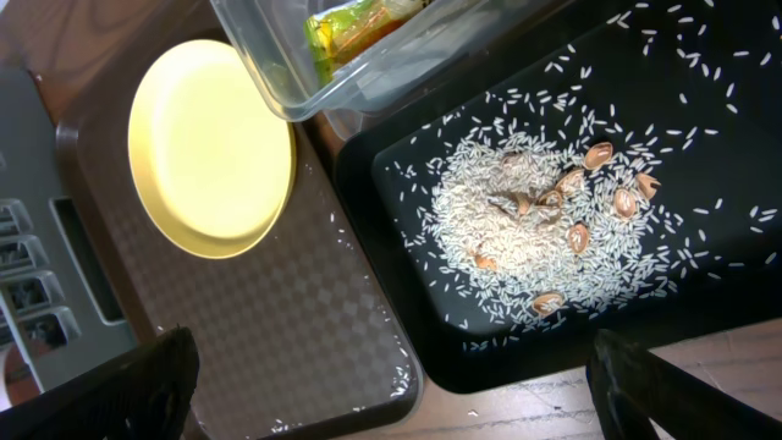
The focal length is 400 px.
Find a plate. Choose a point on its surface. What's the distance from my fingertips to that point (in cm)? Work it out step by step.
Where the fingertips would meet: at (386, 364), depth ~ 9.5 cm
Plate: at (210, 142), depth ~ 35.7 cm
Ahead = object depth - fingertip depth = 35.7 - 9.5 = 26.2 cm
Right of the fingertips ~ -15.9 cm
Down from the fingertips ~ -10.3 cm
Distance = sqrt(ahead**2 + right**2 + down**2) = sqrt(26.2**2 + (-15.9)**2 + (-10.3)**2) = 32.3 cm
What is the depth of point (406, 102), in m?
0.279
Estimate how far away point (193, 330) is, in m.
0.404
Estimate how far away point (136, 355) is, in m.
0.079
